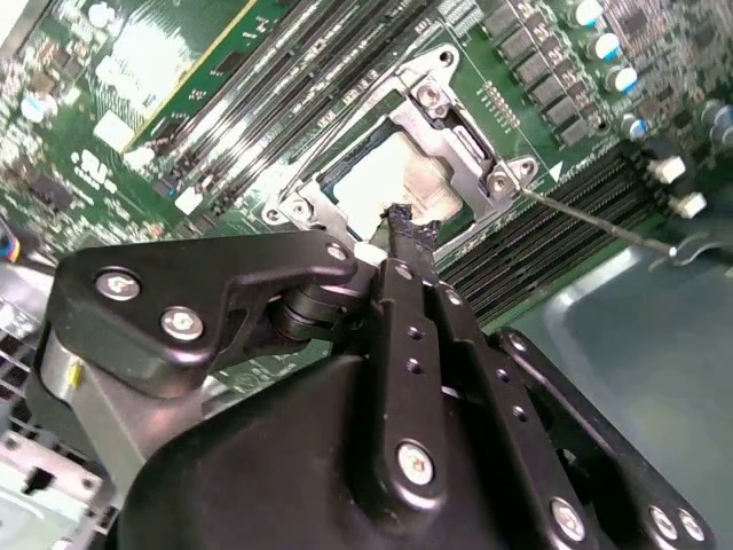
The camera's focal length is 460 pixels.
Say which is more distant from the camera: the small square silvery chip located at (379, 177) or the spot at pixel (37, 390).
The small square silvery chip located at (379, 177).
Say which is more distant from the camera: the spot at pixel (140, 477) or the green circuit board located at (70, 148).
The green circuit board located at (70, 148).
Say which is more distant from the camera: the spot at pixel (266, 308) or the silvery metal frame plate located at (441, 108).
The silvery metal frame plate located at (441, 108).
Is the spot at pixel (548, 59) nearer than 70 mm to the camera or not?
No.
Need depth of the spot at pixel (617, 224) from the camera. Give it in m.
0.198 m.
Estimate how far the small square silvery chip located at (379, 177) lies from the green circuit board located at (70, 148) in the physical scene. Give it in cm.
12.7 cm.
